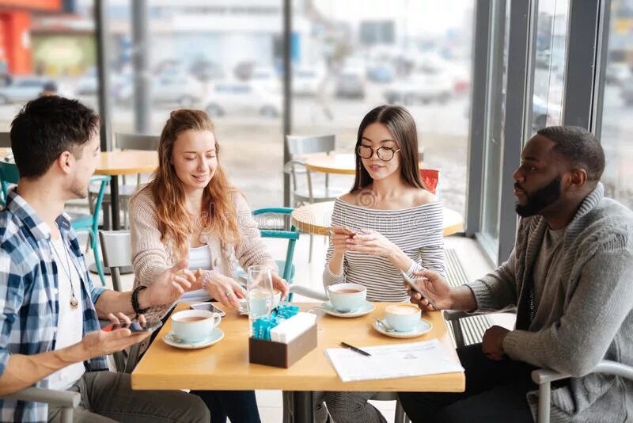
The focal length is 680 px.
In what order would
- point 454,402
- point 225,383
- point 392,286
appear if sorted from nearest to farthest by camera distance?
1. point 225,383
2. point 454,402
3. point 392,286

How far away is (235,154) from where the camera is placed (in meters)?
6.77

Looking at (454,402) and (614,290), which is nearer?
(614,290)

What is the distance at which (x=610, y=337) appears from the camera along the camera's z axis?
170cm

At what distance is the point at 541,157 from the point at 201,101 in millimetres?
5256

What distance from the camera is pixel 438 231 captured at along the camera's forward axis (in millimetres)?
2568

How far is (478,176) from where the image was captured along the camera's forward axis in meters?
6.17

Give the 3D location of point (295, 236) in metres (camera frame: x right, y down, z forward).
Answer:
(-0.09, 0.11, 2.98)

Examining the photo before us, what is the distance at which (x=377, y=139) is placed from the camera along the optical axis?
2518mm

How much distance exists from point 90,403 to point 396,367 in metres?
0.91

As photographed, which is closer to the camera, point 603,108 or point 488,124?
point 603,108

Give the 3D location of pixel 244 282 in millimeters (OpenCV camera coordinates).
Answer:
(-252, 250, 2410)

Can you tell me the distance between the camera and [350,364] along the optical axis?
164 centimetres

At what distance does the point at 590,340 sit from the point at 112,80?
19.3ft

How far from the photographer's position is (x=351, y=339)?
1808mm

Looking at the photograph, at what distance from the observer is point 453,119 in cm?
632

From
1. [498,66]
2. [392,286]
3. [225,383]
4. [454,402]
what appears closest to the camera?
[225,383]

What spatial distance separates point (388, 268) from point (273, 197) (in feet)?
14.1

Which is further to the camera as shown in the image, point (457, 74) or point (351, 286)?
point (457, 74)

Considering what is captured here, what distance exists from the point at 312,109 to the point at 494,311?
4474mm

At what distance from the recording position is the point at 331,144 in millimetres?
5953

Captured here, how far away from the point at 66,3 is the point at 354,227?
5185 mm

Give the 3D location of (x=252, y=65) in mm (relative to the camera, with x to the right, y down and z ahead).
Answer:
(-622, -1407, 6594)
